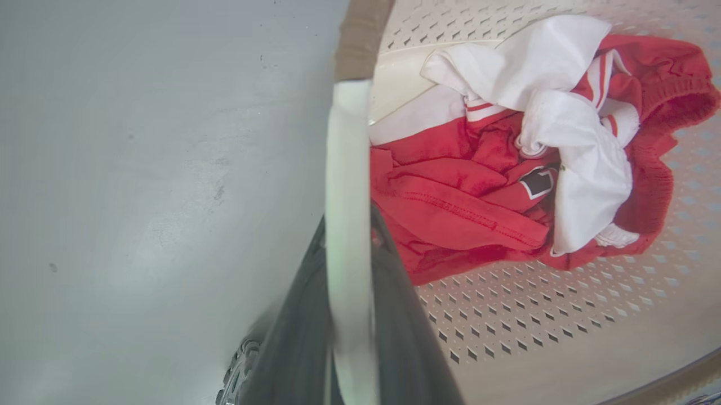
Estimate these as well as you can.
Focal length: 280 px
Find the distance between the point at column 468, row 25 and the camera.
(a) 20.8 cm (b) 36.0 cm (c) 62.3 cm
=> (a) 20.8 cm
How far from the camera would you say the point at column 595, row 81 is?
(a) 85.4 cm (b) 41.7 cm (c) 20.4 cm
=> (c) 20.4 cm
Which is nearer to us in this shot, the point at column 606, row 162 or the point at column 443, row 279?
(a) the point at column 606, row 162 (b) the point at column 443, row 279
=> (a) the point at column 606, row 162
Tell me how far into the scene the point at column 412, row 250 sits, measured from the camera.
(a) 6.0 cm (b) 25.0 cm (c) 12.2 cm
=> (b) 25.0 cm
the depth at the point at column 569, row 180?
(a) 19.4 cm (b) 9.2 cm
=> (a) 19.4 cm
